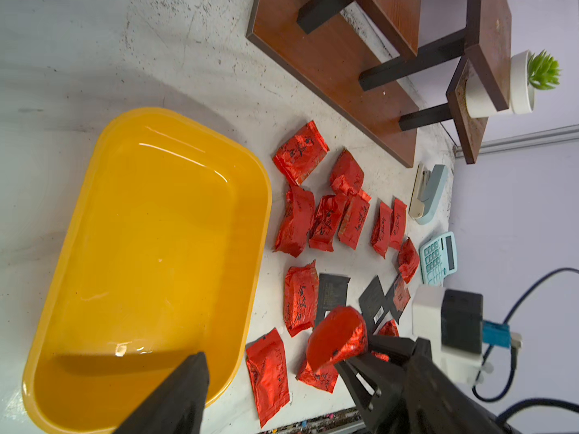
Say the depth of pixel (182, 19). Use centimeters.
I'd estimate 31.9cm.
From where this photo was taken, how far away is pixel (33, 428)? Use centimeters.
About 24.4cm from the camera.
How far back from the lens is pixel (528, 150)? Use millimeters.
The depth is 754mm.
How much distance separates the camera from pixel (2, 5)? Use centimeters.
It's 23.2cm away.
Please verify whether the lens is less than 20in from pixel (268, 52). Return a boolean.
true
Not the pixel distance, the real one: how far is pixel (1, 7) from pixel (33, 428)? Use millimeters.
They're about 318mm apart.
